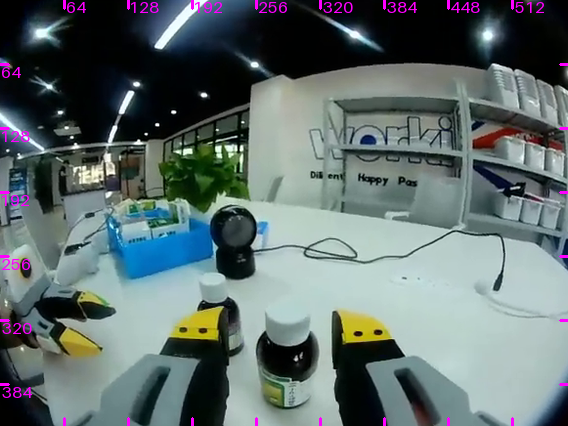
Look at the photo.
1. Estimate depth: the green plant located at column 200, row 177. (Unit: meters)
Estimated at 0.65 metres.
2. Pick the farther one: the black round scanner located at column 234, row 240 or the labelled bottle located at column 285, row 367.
Probably the black round scanner.
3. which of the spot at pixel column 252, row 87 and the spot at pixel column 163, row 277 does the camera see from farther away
The spot at pixel column 252, row 87 sits farther back.
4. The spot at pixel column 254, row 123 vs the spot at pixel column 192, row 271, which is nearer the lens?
It looks like the spot at pixel column 192, row 271 is nearer.
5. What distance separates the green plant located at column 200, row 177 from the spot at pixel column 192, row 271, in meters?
Somewhere around 0.36 metres.
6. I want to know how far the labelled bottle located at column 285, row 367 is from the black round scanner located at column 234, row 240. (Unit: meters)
I get 0.29 metres.
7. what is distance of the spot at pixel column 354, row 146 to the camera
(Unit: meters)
It's 2.11 metres away.
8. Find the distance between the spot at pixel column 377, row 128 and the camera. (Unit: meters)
2.26 metres from the camera.
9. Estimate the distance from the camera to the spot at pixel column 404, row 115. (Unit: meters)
2.01 metres from the camera.
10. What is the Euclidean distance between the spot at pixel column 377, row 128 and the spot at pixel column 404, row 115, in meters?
~0.40 metres
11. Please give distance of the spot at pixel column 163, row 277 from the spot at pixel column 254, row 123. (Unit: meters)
It comes to 3.43 metres.
